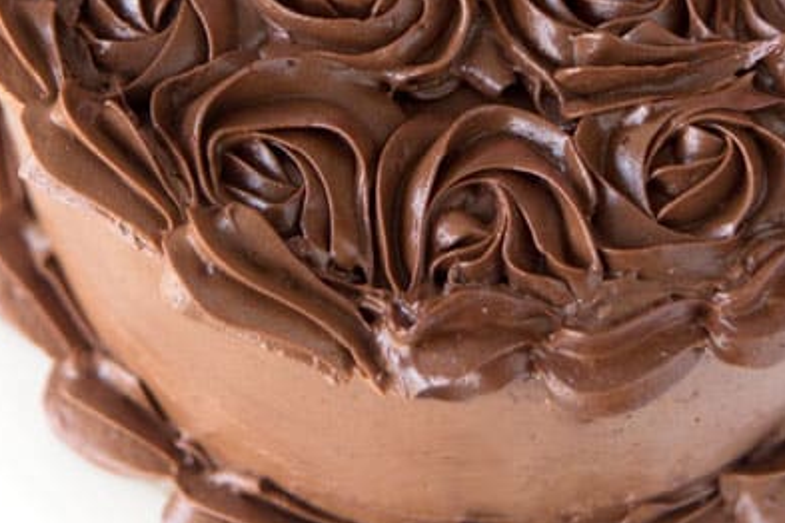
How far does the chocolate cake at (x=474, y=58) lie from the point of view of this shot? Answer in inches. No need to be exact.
around 24 inches
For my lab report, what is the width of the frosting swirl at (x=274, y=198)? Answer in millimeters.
around 40 millimeters
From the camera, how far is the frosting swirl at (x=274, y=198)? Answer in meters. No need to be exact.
around 0.59 meters
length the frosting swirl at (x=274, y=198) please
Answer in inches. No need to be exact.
around 2 inches
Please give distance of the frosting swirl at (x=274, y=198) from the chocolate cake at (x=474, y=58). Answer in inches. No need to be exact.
around 2 inches
